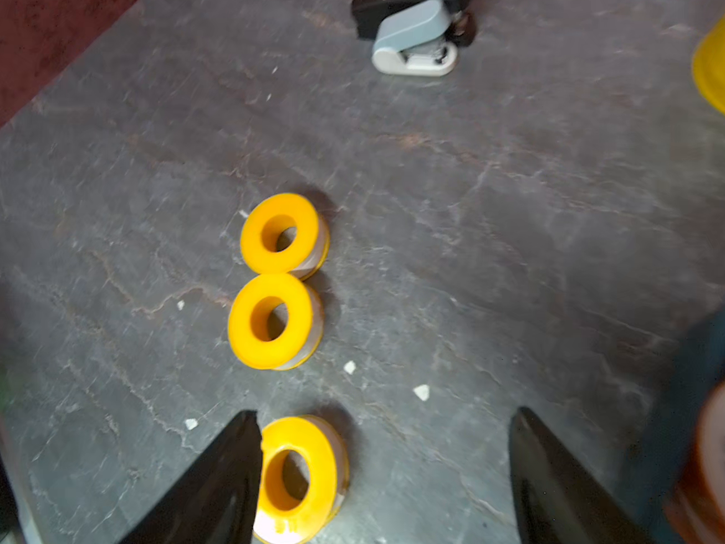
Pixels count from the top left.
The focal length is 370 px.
**Question:** If we only count the gripper's forward direction, how far is the yellow roll at column 284, row 211 from the fingertips?
[A] 17.9 centimeters
[B] 26.6 centimeters
[C] 58.5 centimeters
[D] 39.4 centimeters
**Answer:** A

**Question:** Give the lateral move that would center the gripper on the yellow roll at column 284, row 211.
[A] 7.0 centimeters right
[B] 7.0 centimeters left
**Answer:** B

